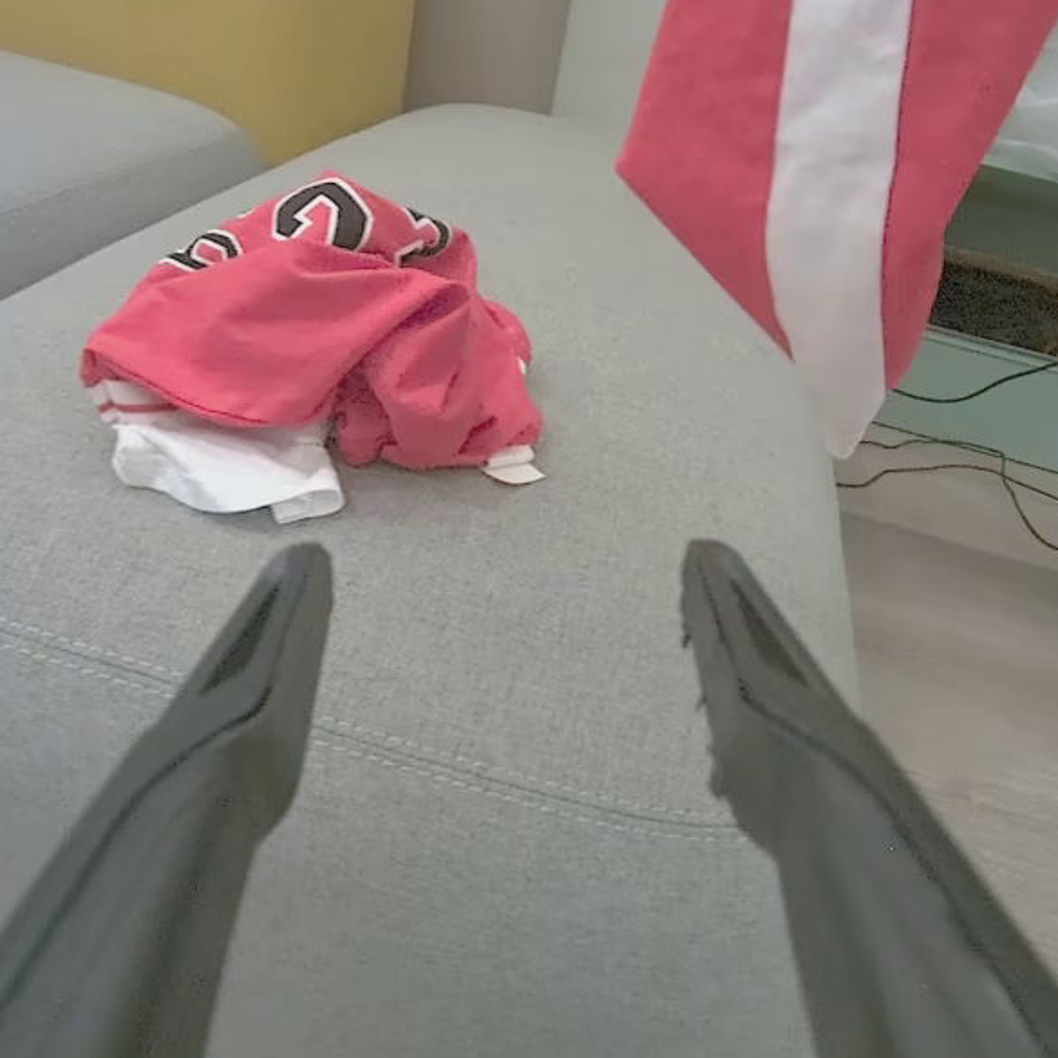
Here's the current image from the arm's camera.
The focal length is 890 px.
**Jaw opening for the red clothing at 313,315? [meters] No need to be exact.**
Approx. 0.10 meters

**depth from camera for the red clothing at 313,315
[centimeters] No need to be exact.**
Approx. 37 centimeters

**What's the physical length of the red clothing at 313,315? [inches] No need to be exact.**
Approx. 7 inches

